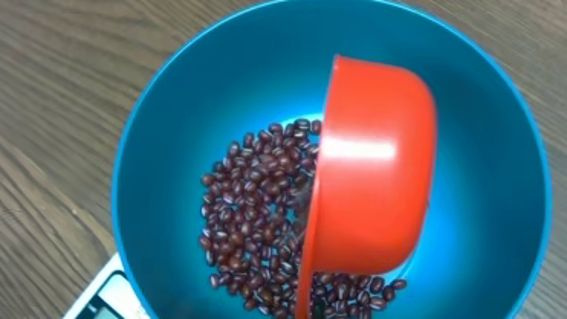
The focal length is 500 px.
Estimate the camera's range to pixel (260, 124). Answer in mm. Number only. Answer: 263
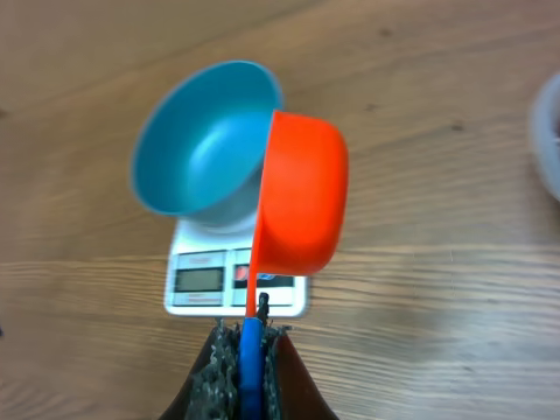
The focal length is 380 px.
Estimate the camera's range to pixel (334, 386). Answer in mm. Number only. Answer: 303
